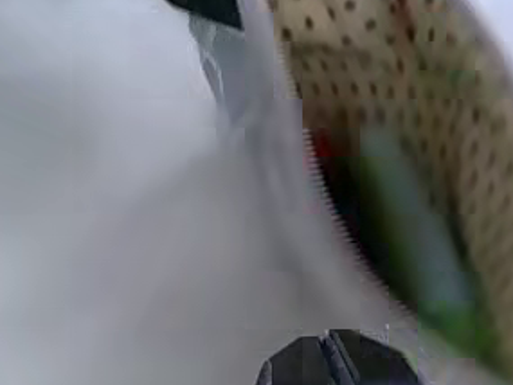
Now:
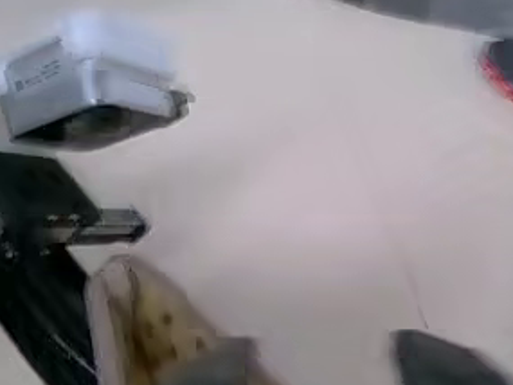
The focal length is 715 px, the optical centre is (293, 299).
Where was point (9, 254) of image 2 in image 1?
moved
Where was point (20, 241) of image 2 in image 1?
moved
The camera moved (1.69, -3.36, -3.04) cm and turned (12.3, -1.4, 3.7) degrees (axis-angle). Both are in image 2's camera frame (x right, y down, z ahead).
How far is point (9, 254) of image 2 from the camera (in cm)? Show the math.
In image 1: it moved, so can't triangulate
Depth ≈ 22.0 cm
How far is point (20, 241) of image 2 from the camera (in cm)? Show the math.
In image 1: it moved, so can't triangulate
Depth ≈ 22.0 cm
